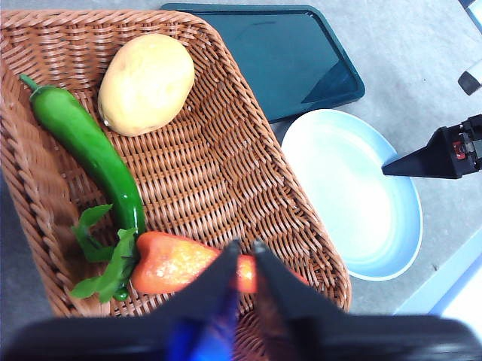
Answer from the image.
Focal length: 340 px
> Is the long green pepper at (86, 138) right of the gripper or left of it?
Confirmed: left.
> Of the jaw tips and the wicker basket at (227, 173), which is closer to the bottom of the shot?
The jaw tips are closer to the bottom edge than the wicker basket at (227, 173).
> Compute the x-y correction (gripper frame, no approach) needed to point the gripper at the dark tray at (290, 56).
You'd move 6 cm right and 7 cm up.
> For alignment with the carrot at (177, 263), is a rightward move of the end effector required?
No.
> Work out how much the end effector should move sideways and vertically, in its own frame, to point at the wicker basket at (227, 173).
Shift 2 cm left and 3 cm down.
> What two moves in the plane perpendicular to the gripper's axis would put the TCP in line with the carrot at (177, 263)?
Move the gripper 4 cm left and 5 cm down.
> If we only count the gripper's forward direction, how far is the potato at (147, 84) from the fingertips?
15 cm.
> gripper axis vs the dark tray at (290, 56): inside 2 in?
No.
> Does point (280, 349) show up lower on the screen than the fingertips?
Yes.
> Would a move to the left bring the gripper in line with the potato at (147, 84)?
Yes.
